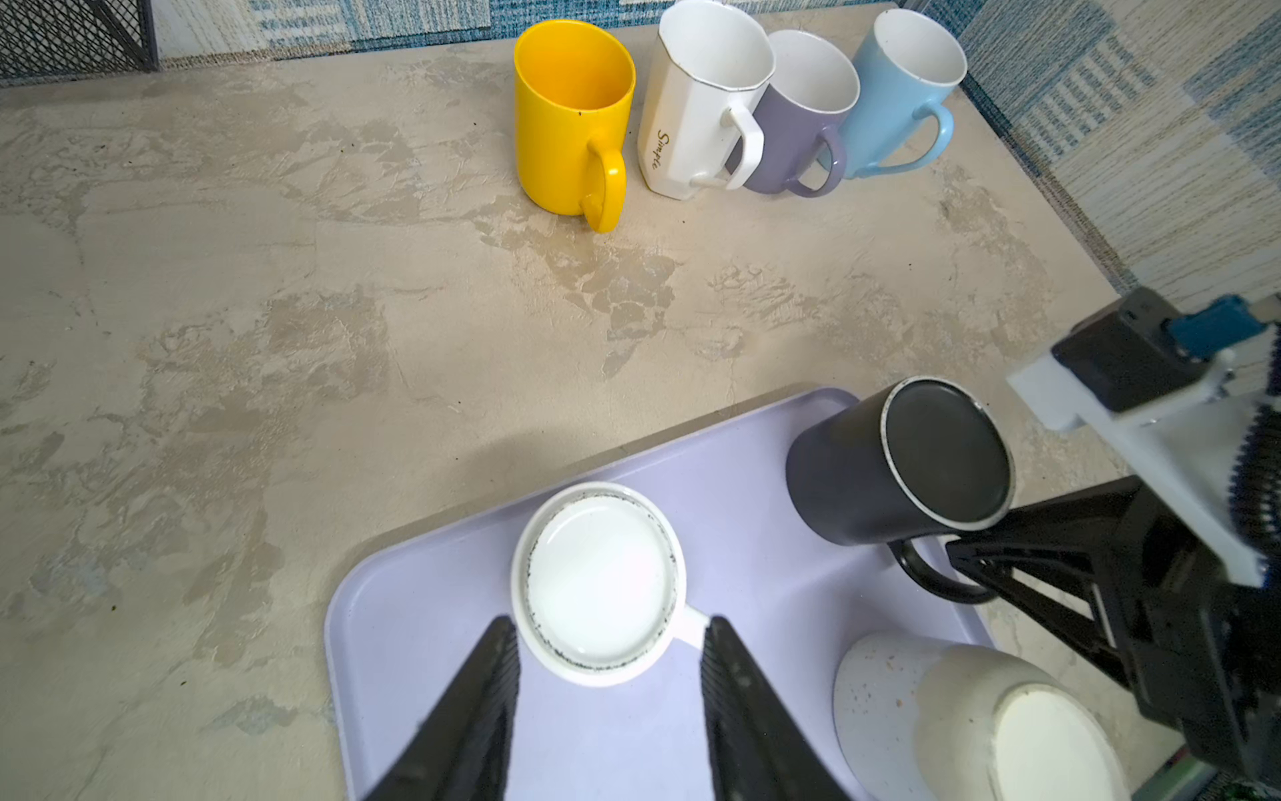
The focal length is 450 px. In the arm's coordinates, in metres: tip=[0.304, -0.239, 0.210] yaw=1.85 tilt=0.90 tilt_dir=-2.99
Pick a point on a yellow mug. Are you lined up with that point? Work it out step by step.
Yellow mug: at (576, 71)
Where the gripper would land if it went straight down: (569, 626)
Error right in the image ≈ -0.006 m
Error up in the image ≈ 0.341 m
Image right, in the arm's axes = (cos(yaw), sin(yaw)) = (cos(1.85), sin(1.85)) = (-0.276, 0.961)
Image up, in the arm's axes = (-sin(yaw), cos(yaw)) = (-0.961, -0.276)
Move = error right * image right + error up * image up = -0.006 * (-0.276, 0.961) + 0.341 * (-0.961, -0.276) = (-0.326, -0.100) m
Target = tip + move = (0.304, -0.239) + (-0.326, -0.100) = (-0.022, -0.339) m
Distance to move = sqrt((-0.326)^2 + (-0.100)^2) = 0.341 m
Lined up (within 0.02 m)? 0.341 >= 0.02, so no
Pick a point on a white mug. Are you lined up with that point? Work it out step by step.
White mug: at (714, 54)
Where the gripper would land if it went straight down: (569, 626)
Error right in the image ≈ 0.097 m
Error up in the image ≈ 0.362 m
Image right, in the arm's axes = (cos(yaw), sin(yaw)) = (cos(1.85), sin(1.85)) = (-0.276, 0.961)
Image up, in the arm's axes = (-sin(yaw), cos(yaw)) = (-0.961, -0.276)
Move = error right * image right + error up * image up = 0.097 * (-0.276, 0.961) + 0.362 * (-0.961, -0.276) = (-0.375, -0.007) m
Target = tip + move = (0.304, -0.239) + (-0.375, -0.007) = (-0.071, -0.246) m
Distance to move = sqrt((-0.375)^2 + (-0.007)^2) = 0.375 m
Lined up (within 0.02 m)? 0.375 >= 0.02, so no
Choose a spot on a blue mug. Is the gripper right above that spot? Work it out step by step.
Blue mug: at (887, 121)
Where the gripper would land if it went straight down: (569, 626)
Error right in the image ≈ 0.255 m
Error up in the image ≈ 0.349 m
Image right, in the arm's axes = (cos(yaw), sin(yaw)) = (cos(1.85), sin(1.85)) = (-0.276, 0.961)
Image up, in the arm's axes = (-sin(yaw), cos(yaw)) = (-0.961, -0.276)
Move = error right * image right + error up * image up = 0.255 * (-0.276, 0.961) + 0.349 * (-0.961, -0.276) = (-0.406, 0.149) m
Target = tip + move = (0.304, -0.239) + (-0.406, 0.149) = (-0.102, -0.090) m
Distance to move = sqrt((-0.406)^2 + 0.149^2) = 0.432 m
Lined up (within 0.02 m)? 0.432 >= 0.02, so no
